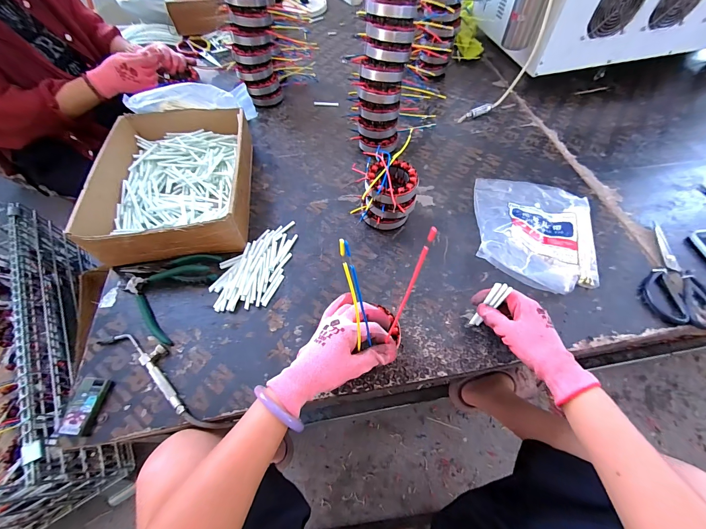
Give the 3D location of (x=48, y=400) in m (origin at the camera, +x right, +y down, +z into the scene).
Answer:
(-0.657, 0.293, 0.644)

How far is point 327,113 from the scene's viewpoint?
2.478 feet

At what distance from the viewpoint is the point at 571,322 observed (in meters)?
0.45

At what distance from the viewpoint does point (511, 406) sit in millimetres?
639

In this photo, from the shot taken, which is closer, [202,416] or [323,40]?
[202,416]

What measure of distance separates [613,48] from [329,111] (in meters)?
0.70

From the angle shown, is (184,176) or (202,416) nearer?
(202,416)

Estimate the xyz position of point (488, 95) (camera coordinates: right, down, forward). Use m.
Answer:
(0.344, -0.431, 0.762)

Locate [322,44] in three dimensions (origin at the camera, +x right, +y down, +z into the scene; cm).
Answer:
(-9.4, -68.6, 93.2)

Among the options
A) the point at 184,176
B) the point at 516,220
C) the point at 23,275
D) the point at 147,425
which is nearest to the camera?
the point at 147,425

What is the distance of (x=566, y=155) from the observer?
64.7 cm

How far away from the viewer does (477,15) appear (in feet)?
2.85

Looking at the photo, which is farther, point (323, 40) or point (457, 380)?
point (323, 40)

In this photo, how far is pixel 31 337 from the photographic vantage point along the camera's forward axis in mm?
693

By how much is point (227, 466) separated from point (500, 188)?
0.62 metres

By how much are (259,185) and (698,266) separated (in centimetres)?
78.1

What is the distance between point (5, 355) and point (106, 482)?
0.50m

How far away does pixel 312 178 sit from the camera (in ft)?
2.05

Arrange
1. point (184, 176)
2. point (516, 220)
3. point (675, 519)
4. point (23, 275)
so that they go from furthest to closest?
1. point (23, 275)
2. point (184, 176)
3. point (516, 220)
4. point (675, 519)

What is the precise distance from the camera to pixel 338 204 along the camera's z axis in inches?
23.11

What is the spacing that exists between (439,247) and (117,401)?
1.743ft

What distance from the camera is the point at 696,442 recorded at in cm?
81.7

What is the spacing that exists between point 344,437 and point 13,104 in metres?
1.15
